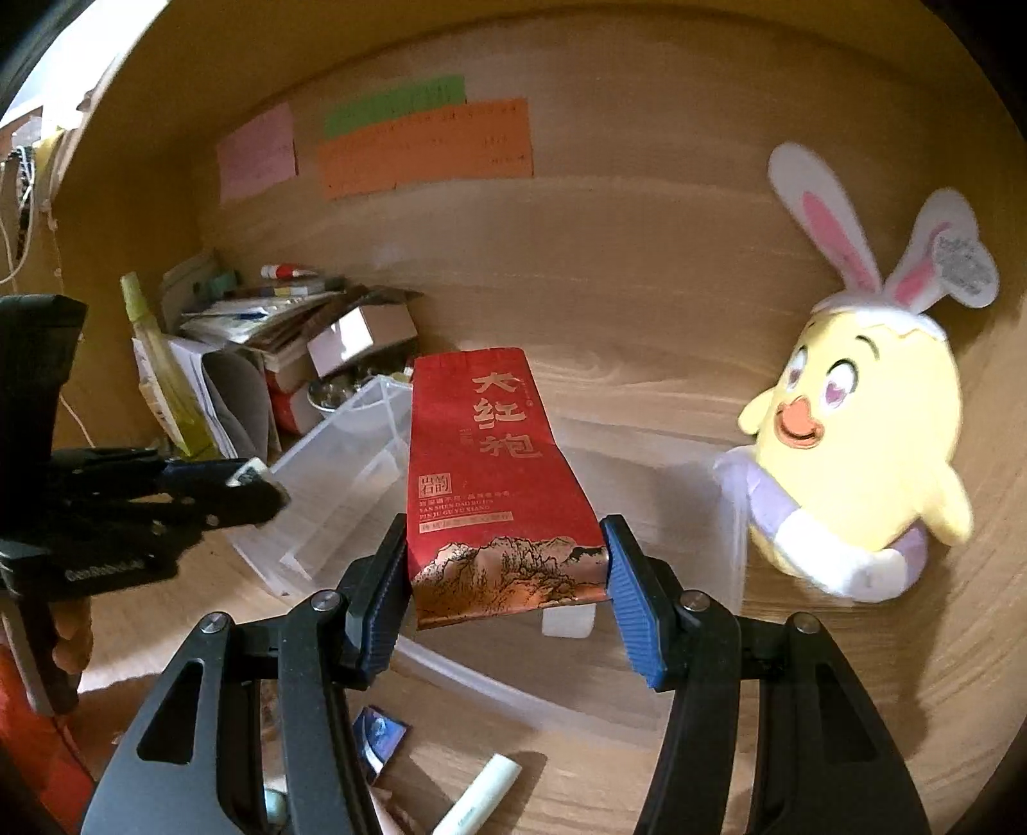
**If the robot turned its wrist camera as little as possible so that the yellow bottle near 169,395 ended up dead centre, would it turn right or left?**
left

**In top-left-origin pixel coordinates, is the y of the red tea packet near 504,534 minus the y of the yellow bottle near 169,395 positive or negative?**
positive

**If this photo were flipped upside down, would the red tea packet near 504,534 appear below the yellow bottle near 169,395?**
no

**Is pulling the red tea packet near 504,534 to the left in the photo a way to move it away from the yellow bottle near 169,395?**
no

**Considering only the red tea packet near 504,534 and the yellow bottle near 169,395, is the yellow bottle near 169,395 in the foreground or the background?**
the background

